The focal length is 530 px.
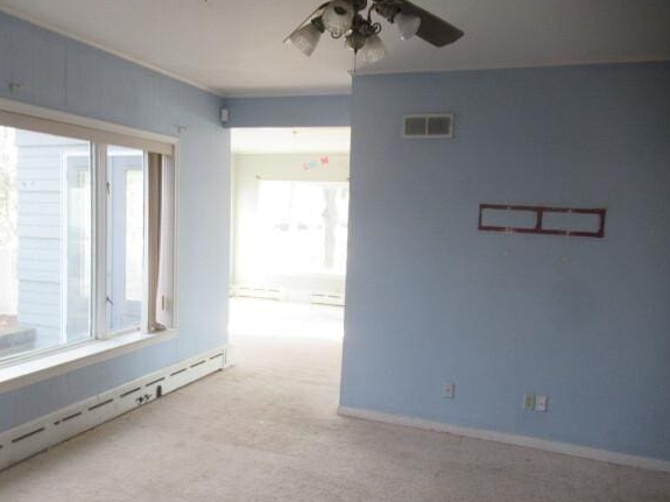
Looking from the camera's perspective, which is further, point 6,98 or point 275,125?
point 275,125

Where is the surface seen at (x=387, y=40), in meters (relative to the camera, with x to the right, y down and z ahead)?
(0.30, -1.22, 3.06)

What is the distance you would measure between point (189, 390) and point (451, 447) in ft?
7.08

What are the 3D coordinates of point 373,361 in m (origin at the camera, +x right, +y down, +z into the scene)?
(0.28, 0.82, 3.90)

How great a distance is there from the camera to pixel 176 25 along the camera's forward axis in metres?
2.95

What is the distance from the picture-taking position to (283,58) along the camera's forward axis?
3.55 meters

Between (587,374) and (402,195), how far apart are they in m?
1.69

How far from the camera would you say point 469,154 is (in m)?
3.59

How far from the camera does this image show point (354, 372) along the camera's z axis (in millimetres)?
3958

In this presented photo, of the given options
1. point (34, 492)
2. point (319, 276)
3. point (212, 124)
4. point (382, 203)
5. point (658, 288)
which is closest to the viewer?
point (34, 492)

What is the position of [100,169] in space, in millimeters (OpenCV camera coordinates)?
(-1625, -566, 3637)

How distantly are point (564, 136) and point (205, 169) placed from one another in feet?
9.43

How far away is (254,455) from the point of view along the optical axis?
3256 millimetres

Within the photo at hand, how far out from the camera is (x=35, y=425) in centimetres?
311

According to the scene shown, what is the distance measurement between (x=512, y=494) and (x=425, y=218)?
1796 millimetres

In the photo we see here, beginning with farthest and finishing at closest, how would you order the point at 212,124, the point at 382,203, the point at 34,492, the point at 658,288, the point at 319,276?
the point at 319,276
the point at 212,124
the point at 382,203
the point at 658,288
the point at 34,492

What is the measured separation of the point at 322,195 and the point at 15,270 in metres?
5.43

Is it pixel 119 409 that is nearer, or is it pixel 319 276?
pixel 119 409

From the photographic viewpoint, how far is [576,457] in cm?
341

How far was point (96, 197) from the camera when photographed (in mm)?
3641

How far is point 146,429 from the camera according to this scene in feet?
11.7

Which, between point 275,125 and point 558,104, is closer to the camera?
point 558,104

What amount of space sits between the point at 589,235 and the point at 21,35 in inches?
139
